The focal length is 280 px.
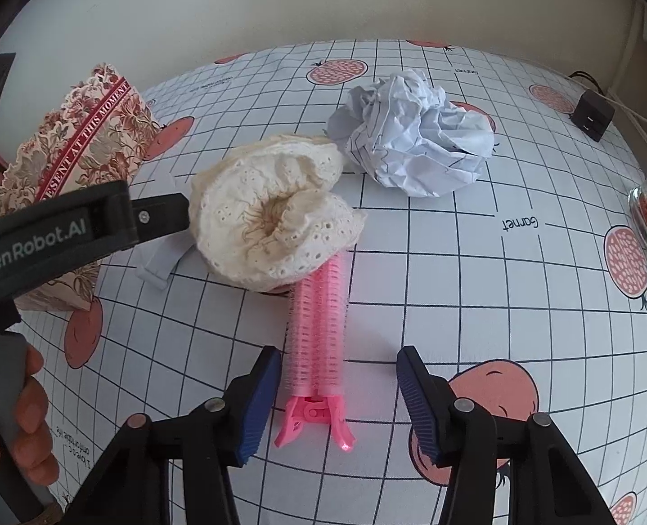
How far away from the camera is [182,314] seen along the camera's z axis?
15.3 cm

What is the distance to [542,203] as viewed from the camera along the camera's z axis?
145 mm

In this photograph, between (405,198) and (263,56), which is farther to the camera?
(263,56)

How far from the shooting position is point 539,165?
0.520ft

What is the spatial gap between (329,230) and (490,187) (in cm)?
12.2

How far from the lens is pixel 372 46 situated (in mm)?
275

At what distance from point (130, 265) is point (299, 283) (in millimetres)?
154

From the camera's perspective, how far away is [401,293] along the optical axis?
13.7 centimetres

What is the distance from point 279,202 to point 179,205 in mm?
51

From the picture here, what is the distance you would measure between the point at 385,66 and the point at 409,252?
0.232 metres

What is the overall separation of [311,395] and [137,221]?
100 millimetres

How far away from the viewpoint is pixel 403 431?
0.108 m

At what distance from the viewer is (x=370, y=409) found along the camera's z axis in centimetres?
11.5

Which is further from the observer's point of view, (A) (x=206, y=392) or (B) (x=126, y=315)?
(B) (x=126, y=315)

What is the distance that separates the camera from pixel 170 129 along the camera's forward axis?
0.259 m

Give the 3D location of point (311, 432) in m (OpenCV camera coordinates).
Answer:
(-0.007, 0.081, 0.115)

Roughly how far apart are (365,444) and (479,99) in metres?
0.292

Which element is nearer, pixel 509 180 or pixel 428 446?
pixel 428 446

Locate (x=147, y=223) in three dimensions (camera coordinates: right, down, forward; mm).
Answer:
(-73, -17, 97)

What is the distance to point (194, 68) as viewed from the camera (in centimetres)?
34.4

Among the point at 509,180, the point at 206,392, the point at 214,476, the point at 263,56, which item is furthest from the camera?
the point at 263,56

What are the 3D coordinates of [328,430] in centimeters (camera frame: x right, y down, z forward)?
(0.2, 7.9, 11.4)

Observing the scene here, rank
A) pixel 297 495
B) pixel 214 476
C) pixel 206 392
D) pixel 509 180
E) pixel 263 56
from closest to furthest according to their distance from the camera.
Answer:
pixel 214 476
pixel 297 495
pixel 206 392
pixel 509 180
pixel 263 56
